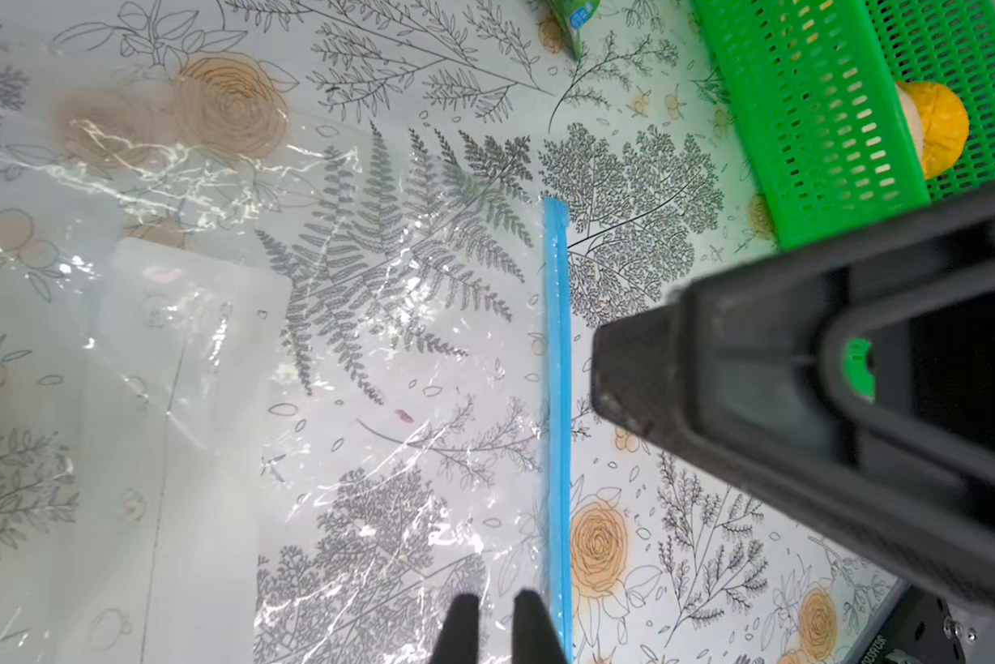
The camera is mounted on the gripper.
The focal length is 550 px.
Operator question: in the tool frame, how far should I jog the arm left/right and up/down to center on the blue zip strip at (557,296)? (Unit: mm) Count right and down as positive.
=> (+35, +29)
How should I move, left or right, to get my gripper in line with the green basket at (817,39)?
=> right
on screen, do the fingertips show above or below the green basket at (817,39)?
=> below
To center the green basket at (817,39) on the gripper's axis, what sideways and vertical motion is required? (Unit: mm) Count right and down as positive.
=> (+182, -76)
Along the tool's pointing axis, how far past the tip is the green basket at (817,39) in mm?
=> 270
